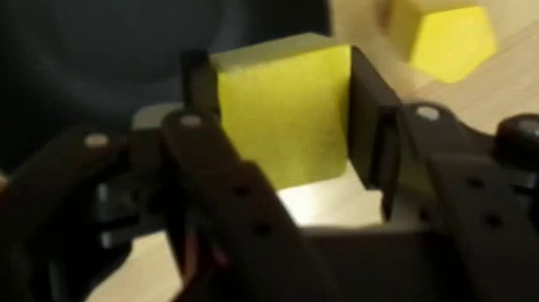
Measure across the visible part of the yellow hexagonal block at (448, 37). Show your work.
Physical size ~ 5.3 cm
Edges: (391, 3), (485, 59)
Apparent size = sqrt((485 - 391)**2 + (59 - 3)**2) = 109 px
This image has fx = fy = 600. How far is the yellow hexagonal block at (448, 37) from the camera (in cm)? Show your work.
Distance from the camera = focal length * physical size / apparent size = 600 * 5.3 / 109 = 29.2 cm
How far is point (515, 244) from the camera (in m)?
0.081
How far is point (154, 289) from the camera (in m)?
0.389
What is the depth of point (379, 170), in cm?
13.9
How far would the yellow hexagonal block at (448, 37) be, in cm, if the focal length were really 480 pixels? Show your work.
Distance from the camera = focal length * physical size / apparent size = 480 * 5.3 / 109 = 23.3 cm
